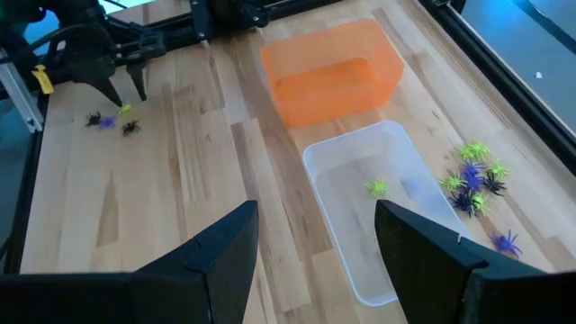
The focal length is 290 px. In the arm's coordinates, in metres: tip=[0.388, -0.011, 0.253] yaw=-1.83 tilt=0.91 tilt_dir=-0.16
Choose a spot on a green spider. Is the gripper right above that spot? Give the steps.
Green spider: pixel (376, 187)
Spot straight below the gripper: (332, 295)
Offset right in the picture ≈ 0.067 m
Offset up in the picture ≈ 0.130 m
Picture right, in the arm's axes = (cos(yaw), sin(yaw)) = (cos(-1.83), sin(-1.83)) = (-0.256, -0.967)
Picture up, in the arm's axes = (-sin(yaw), cos(yaw)) = (0.967, -0.256)
Move = offset right × picture right + offset up × picture up = 0.067 × (-0.256, -0.967) + 0.130 × (0.967, -0.256) = (0.109, -0.098) m
Target = tip + move = (0.388, -0.011) + (0.109, -0.098) = (0.497, -0.109) m
Length of the move = √(0.109² + (-0.098)²) = 0.147 m
Lined up (within 0.02 m)? 0.147 ≥ 0.02, so no
